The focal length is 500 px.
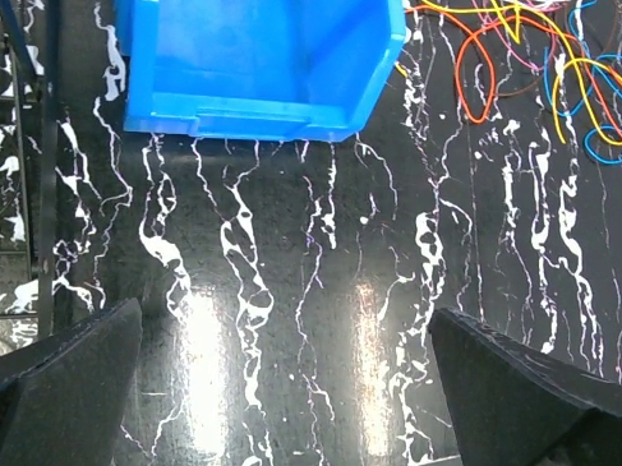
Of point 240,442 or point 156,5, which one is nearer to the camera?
point 156,5

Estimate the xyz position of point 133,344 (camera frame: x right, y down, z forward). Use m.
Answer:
(-0.051, 0.032, 0.139)

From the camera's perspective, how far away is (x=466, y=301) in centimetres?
42.9

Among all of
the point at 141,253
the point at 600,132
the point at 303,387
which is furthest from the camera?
the point at 600,132

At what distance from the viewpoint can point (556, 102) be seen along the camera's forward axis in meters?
0.506

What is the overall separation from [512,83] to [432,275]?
0.690 feet

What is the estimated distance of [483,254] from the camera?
443 mm

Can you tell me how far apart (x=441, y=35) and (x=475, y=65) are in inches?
1.73

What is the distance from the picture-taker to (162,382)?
319 mm

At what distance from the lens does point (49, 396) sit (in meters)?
0.090

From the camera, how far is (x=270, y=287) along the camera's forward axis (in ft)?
1.172

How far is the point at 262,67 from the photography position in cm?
37.3

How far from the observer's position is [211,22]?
36.2 cm

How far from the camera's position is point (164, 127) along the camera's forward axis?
0.999 feet

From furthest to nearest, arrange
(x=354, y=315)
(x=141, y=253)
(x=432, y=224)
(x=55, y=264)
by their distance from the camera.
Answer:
(x=432, y=224) > (x=354, y=315) > (x=141, y=253) > (x=55, y=264)

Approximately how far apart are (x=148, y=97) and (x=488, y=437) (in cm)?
24.2

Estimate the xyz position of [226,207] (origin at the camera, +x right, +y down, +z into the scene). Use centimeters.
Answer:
(-6.0, -1.8, 35.1)

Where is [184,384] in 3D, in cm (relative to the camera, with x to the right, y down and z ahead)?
(-8.4, 10.1, 32.4)

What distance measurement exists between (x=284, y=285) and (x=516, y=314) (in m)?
0.226

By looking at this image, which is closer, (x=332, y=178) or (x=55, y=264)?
(x=55, y=264)

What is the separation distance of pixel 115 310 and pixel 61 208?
21.1 centimetres

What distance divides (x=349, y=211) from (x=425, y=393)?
0.160 metres
